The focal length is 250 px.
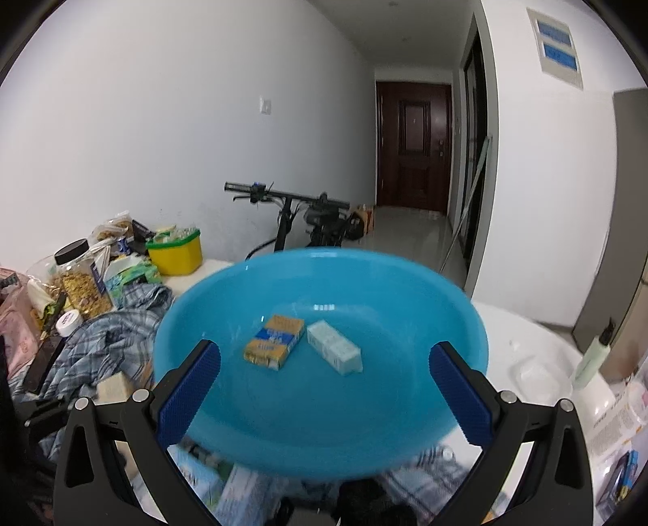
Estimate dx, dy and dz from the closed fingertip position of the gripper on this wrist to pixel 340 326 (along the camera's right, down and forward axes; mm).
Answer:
(26, 45, 236)

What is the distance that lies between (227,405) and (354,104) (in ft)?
9.956

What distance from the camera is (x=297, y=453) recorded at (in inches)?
4.46

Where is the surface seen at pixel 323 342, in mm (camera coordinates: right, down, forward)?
(1, 89, 301)

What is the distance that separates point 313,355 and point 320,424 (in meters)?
0.103

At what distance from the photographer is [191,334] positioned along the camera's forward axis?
0.830ft

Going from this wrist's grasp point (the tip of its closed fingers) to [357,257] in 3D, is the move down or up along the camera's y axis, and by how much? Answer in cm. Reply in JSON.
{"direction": "up", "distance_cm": 5.8}

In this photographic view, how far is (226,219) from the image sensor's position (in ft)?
3.666

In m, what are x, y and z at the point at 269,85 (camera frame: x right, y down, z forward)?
(-0.301, -1.069, 1.120)

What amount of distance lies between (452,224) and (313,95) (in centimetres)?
244.9

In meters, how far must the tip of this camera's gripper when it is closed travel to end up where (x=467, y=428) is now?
0.085

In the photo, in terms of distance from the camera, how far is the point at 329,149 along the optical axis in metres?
2.032

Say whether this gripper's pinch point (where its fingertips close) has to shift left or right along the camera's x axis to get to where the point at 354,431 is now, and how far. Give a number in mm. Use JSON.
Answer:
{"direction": "right", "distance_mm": 32}

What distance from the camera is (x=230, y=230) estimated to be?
1.158m

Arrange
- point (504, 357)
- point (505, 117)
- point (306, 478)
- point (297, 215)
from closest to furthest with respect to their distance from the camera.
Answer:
point (306, 478) → point (504, 357) → point (505, 117) → point (297, 215)

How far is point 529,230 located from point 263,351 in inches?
58.29

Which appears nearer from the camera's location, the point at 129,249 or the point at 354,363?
the point at 354,363

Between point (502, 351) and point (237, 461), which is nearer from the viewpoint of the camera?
point (237, 461)

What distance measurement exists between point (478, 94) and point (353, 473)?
2.637m

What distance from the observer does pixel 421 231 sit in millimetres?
3138

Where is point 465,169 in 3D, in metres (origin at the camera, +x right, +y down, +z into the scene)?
(1.709, -1.216, 2.440)

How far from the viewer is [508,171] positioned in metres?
0.972

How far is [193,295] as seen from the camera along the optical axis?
0.933 feet

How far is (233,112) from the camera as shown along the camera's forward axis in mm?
962

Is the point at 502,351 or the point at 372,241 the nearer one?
the point at 502,351

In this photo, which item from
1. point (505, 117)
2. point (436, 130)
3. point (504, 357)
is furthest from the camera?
point (436, 130)

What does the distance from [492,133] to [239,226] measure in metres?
1.533
